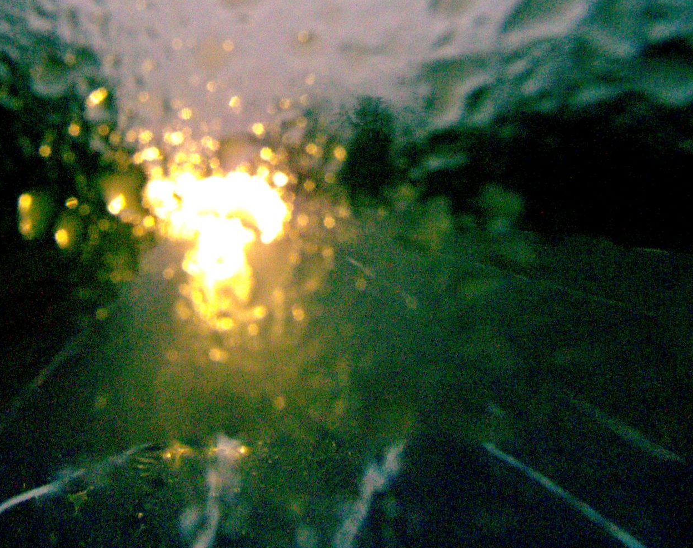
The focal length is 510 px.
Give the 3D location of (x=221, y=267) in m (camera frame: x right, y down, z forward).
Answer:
(-2.35, -0.08, 9.31)

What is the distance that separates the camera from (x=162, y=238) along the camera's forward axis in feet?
48.9

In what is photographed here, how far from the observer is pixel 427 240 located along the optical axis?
13.4 m

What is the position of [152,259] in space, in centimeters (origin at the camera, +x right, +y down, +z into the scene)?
(-424, -24, 1058)

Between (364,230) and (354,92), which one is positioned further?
(354,92)

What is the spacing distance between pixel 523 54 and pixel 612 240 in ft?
109

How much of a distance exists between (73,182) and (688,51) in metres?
24.0

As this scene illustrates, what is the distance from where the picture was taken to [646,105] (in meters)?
20.3

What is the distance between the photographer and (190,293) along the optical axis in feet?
24.5

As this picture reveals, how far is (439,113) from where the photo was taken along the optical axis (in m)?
49.3

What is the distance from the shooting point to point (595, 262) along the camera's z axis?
10382 millimetres

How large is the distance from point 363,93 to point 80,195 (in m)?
47.1

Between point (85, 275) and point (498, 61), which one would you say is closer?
point (85, 275)

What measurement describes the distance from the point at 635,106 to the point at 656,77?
3.43 feet

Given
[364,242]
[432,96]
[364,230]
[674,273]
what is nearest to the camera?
[674,273]

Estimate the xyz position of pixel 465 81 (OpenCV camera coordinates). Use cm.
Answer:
(1078, -1787, 4841)

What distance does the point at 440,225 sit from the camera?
17.2 m

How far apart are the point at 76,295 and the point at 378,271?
510cm

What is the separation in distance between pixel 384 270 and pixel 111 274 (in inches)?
200

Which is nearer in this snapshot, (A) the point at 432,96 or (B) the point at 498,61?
(B) the point at 498,61

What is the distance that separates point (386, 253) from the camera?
11.4 metres

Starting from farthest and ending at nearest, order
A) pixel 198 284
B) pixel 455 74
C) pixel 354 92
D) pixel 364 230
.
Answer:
pixel 354 92
pixel 455 74
pixel 364 230
pixel 198 284

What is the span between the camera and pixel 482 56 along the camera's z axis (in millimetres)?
40812
